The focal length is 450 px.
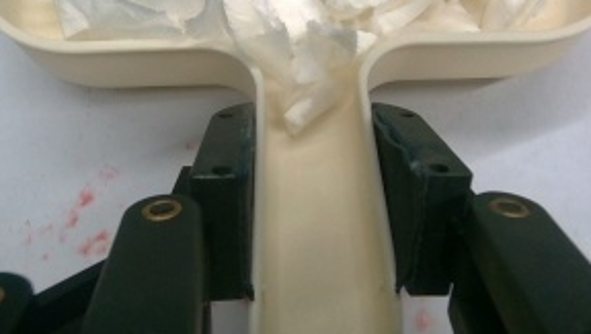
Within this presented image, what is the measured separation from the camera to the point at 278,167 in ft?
0.338

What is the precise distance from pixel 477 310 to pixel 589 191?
0.268 ft

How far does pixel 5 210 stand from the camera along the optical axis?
0.126 m

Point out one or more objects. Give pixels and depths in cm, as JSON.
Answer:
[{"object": "cream dustpan", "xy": [325, 216], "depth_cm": 9.6}]

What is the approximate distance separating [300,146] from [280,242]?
0.023m

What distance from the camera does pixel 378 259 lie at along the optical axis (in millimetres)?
88

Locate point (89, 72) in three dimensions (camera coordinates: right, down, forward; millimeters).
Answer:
(-51, -23, 109)

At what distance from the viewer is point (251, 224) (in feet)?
0.266

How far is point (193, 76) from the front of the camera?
0.369ft

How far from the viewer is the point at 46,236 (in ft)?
0.407

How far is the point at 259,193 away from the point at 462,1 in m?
0.070

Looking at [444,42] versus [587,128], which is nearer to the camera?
[444,42]

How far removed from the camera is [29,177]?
130 millimetres

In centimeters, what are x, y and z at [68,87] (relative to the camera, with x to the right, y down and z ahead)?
(-7.2, -2.5, 13.9)

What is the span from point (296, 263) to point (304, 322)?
1.2cm

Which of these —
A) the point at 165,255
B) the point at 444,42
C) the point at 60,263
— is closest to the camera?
the point at 165,255

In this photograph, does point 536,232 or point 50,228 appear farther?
point 50,228

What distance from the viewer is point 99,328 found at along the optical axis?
5.1 centimetres
